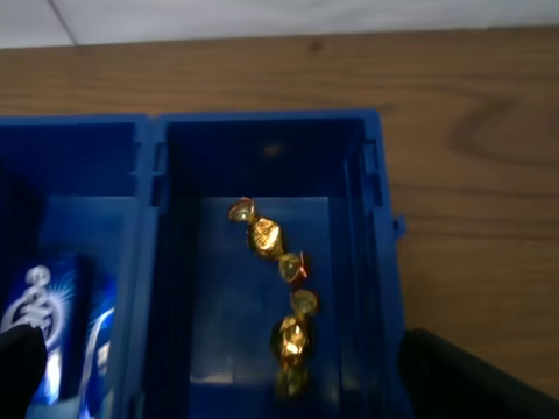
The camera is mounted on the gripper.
The blue tray at <114, 187>, when compared with the gold-wrapped candy at <264, 231> in the photo, sits on the left.
In camera directions, the gold candy at <290, 333> must be moved to the gold-wrapped candy at <264, 231> by 0 in to the left, 2 in up and 1 in forward.
Vertical direction of the blue candy pack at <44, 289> from the blue tray at <114, 187> in the frame: down
In this photo, the way the gold-wrapped candy at <264, 231> must go, left or right, to reach the blue candy pack is left.
